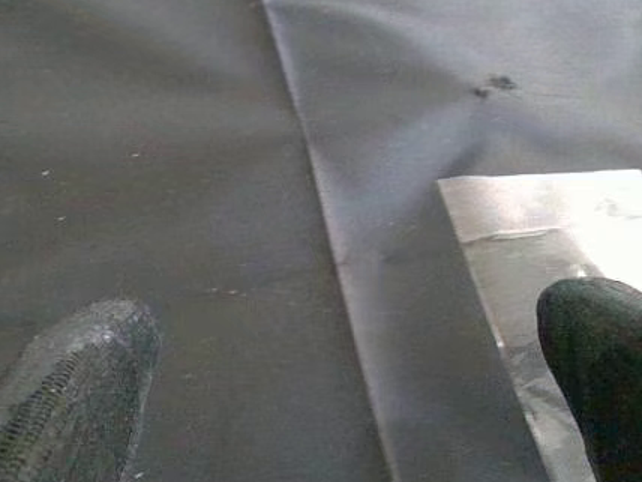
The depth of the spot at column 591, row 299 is 9 centimeters.
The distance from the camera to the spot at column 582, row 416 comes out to 9 centimeters.
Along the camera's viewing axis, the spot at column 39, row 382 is 7 centimeters out.
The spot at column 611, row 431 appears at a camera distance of 8 centimeters.
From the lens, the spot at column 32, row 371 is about 7 centimeters away.
